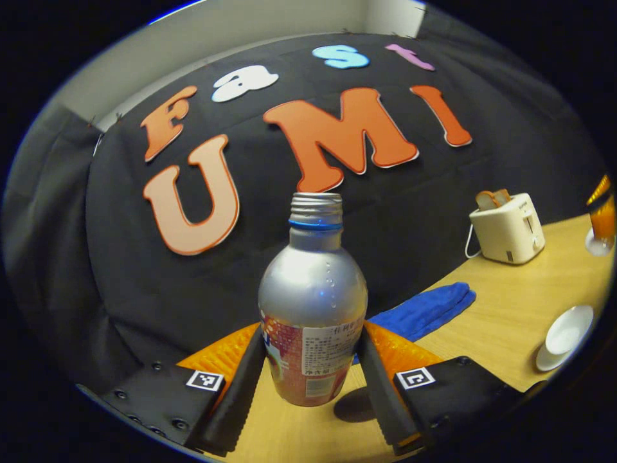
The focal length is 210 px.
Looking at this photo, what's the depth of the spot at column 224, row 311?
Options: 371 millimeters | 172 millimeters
371 millimeters
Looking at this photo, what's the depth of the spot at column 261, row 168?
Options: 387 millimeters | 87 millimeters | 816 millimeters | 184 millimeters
387 millimeters
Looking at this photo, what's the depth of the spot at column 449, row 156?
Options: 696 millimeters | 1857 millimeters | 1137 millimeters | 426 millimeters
426 millimeters
